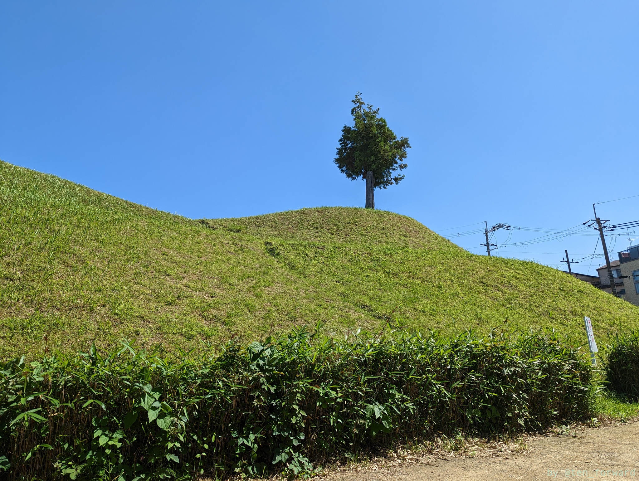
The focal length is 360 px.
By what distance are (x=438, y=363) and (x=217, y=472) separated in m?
3.07

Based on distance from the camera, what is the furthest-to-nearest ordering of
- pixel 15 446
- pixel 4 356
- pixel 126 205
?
pixel 126 205 > pixel 4 356 > pixel 15 446

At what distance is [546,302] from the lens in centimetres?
1602

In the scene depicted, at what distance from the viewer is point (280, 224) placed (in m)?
27.0

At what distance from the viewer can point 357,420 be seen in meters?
4.22

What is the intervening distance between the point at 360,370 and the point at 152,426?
91.0 inches

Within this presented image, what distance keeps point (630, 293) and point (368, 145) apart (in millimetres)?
37142

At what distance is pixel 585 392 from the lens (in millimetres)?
6113

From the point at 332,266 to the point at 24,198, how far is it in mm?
12152

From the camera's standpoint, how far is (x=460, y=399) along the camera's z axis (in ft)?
16.6

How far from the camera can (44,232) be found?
1105cm

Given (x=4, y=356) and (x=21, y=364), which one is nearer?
(x=21, y=364)

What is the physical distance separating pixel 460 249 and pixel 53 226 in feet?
70.9

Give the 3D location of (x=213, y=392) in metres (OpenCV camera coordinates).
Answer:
(-1.07, 1.52, 3.64)

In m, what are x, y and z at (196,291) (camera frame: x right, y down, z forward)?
(-3.80, 1.57, 11.16)

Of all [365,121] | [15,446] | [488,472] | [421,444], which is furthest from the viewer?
[365,121]

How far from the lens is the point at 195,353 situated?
8078 mm

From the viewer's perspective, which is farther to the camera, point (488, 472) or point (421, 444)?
point (421, 444)

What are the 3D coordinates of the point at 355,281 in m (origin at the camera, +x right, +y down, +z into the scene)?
(1.57, 1.76, 15.66)

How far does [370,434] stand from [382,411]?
12.5 inches

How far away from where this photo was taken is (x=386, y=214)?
98.9 feet

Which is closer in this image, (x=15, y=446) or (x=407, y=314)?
(x=15, y=446)

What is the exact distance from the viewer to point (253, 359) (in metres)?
3.88
